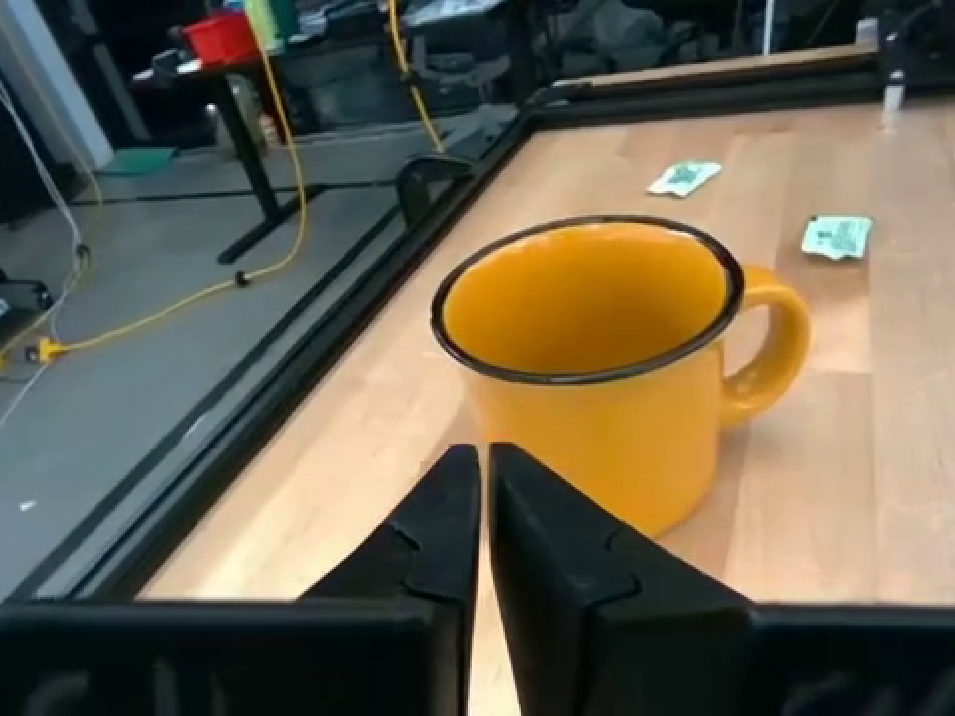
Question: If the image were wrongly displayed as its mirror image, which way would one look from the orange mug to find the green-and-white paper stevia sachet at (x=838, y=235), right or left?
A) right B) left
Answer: B)

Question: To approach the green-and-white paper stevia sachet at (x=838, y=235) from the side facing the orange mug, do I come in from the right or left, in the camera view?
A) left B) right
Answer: A)

